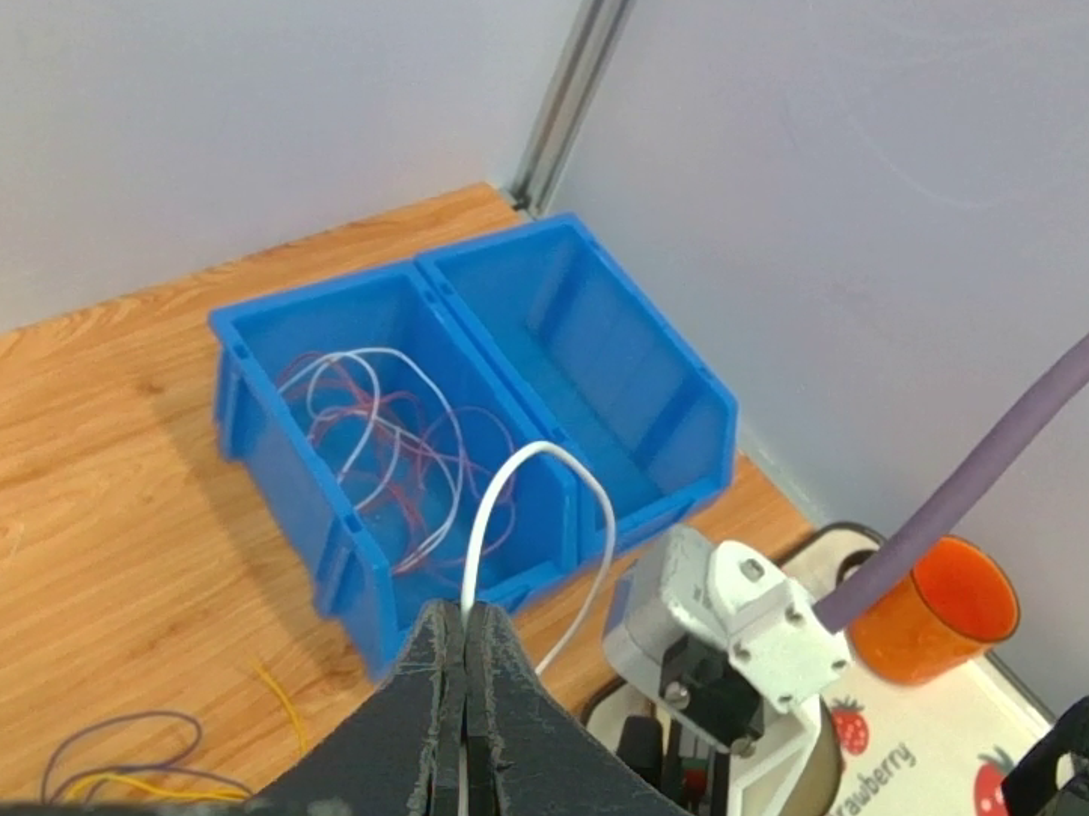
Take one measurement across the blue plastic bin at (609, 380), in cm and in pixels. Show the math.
Actual size: about 24.8 cm
Edge pixels: (504, 232), (700, 505)
Size in pixels = sqrt((700 - 504)^2 + (505 - 232)^2) = 336 px
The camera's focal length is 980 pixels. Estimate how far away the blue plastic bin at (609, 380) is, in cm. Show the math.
Distance from the camera = focal length * actual size / size in pixels = 980 * 24.8 / 336 = 72.3 cm
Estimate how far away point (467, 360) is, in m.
0.65
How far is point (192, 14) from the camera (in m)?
0.59
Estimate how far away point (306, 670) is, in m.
0.62
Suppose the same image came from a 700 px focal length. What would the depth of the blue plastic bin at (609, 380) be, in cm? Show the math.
Distance from the camera = focal length * actual size / size in pixels = 700 * 24.8 / 336 = 51.7 cm
